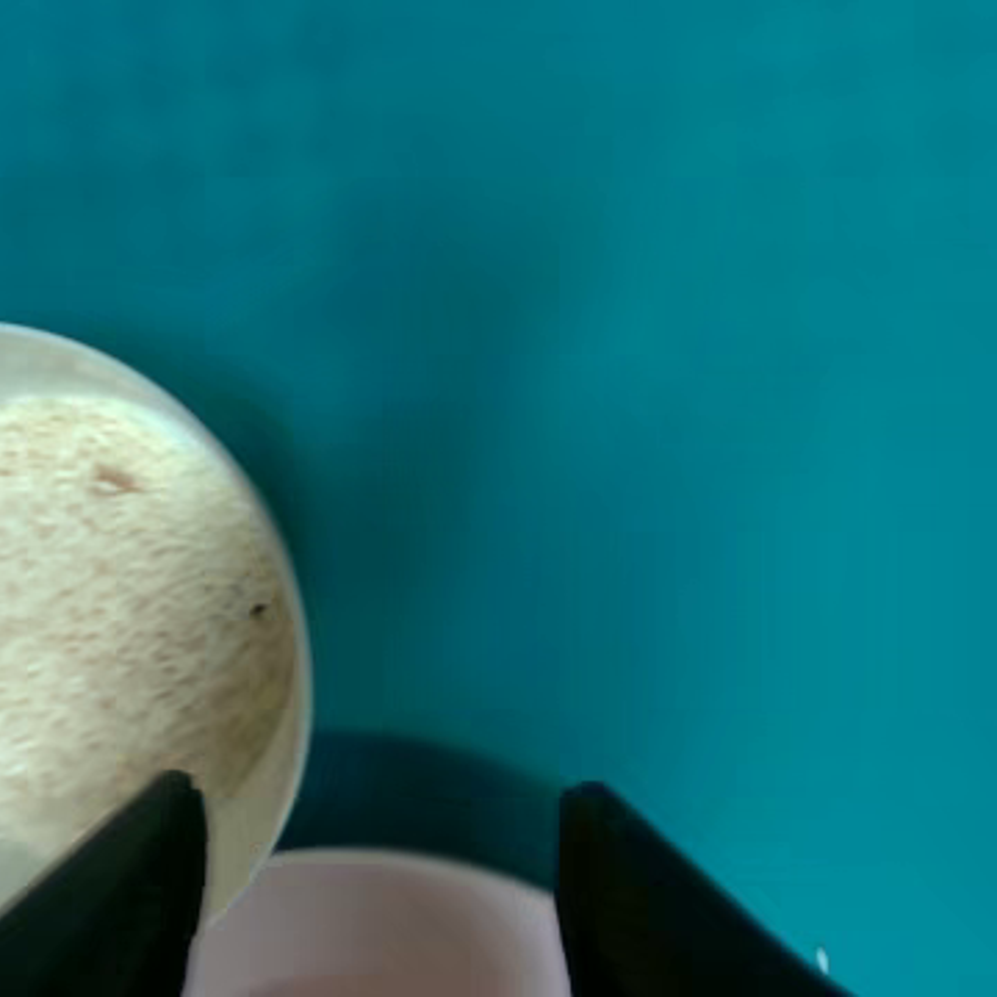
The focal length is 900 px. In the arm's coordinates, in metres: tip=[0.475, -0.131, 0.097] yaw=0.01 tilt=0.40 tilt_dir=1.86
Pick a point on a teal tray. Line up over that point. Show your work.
Teal tray: at (632, 292)
Going straight down, the gripper lands at: (432, 625)
Gap right in the picture ≈ 0.040 m
Gap up in the picture ≈ 0.070 m
Picture right, in the arm's axes = (cos(yaw), sin(yaw)) = (cos(0.01), sin(0.01)) = (1.000, 0.010)
Picture up, in the arm's axes = (-sin(yaw), cos(yaw)) = (-0.010, 1.000)
Move = gap right · picture right + gap up · picture up = 0.040 · (1.000, 0.010) + 0.070 · (-0.010, 1.000) = (0.039, 0.070) m
Target = tip + move = (0.475, -0.131) + (0.039, 0.070) = (0.514, -0.061) m
Distance to move = √(0.039² + 0.070²) = 0.080 m
Lined up before moving (within 0.02 m)? 0.080 ≥ 0.02, so no
